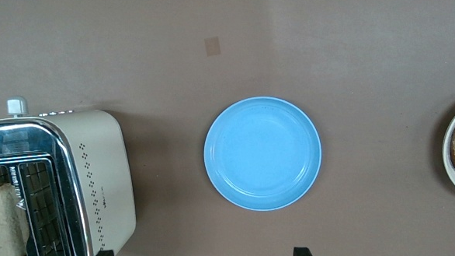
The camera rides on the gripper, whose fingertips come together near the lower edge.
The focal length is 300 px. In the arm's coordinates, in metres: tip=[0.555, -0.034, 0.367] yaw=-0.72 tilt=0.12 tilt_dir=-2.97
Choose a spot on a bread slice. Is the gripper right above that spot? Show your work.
Bread slice: at (0, 228)
Spot straight below the gripper: (235, 138)
Offset right in the picture ≈ -0.290 m
Offset up in the picture ≈ -0.082 m
Picture right, in the arm's axes = (cos(yaw), sin(yaw)) = (cos(-0.72), sin(-0.72)) = (0.752, -0.659)
Picture up, in the arm's axes = (-sin(yaw), cos(yaw)) = (0.659, 0.752)
Move = offset right × picture right + offset up × picture up = -0.290 × (0.752, -0.659) + (-0.082) × (0.659, 0.752) = (-0.272, 0.129) m
Target = tip + move = (0.555, -0.034) + (-0.272, 0.129) = (0.283, 0.095) m
Distance to move = √((-0.272)² + 0.129²) = 0.301 m
Lined up (within 0.02 m)? 0.301 ≥ 0.02, so no
